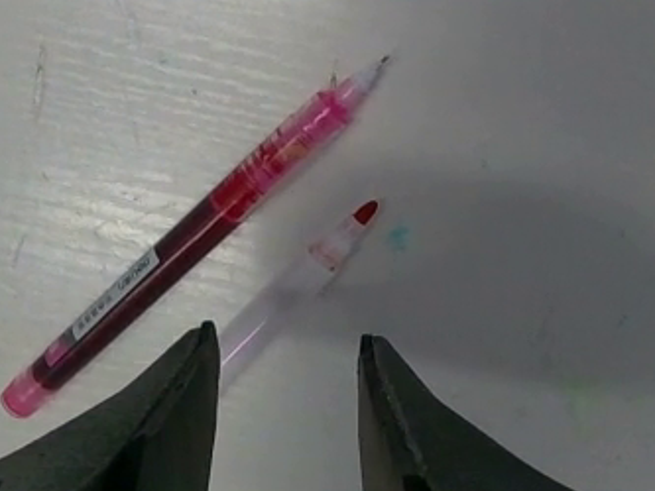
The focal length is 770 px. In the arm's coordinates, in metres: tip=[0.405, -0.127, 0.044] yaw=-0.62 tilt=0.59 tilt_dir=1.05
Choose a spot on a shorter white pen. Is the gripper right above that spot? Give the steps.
Shorter white pen: at (240, 340)
Where the gripper would land: (304, 295)
Gap right in the picture: about -0.015 m
Gap up in the picture: about -0.012 m
Picture right, in the arm's axes = (cos(yaw), sin(yaw)) = (cos(-0.62), sin(-0.62)) = (0.814, -0.581)
Picture up, in the arm's axes = (-sin(yaw), cos(yaw)) = (0.581, 0.814)
Move = gap right * picture right + gap up * picture up = -0.015 * (0.814, -0.581) + (-0.012) * (0.581, 0.814) = (-0.019, -0.001) m
Target = tip + move = (0.405, -0.127) + (-0.019, -0.001) = (0.386, -0.128) m
Distance to move = sqrt((-0.019)^2 + (-0.001)^2) = 0.019 m
Lined up (within 0.02 m)? 0.019 < 0.02, so yes
